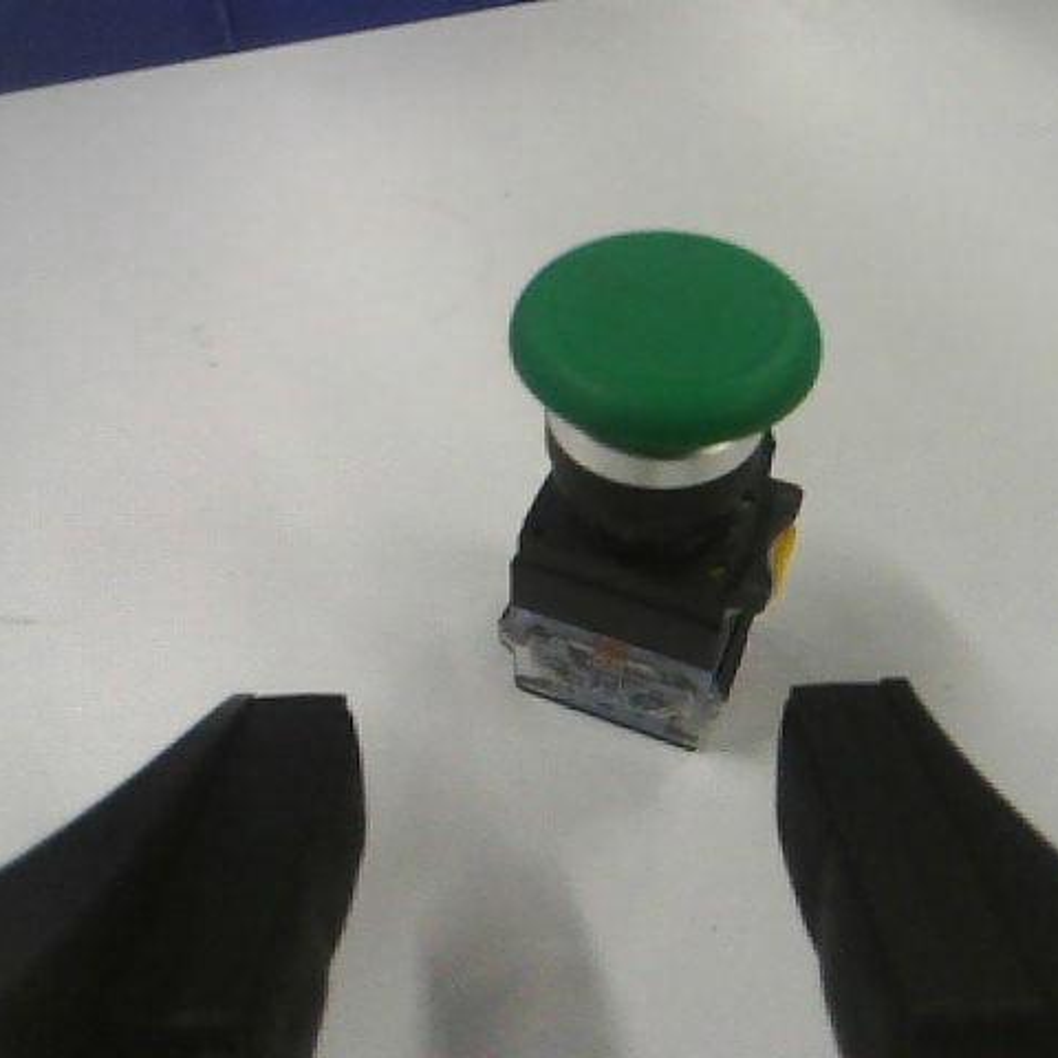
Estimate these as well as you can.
the green button at (668, 342) range from camera ... 12.4 cm
the green button at (668, 342) real width ... 3.5 cm
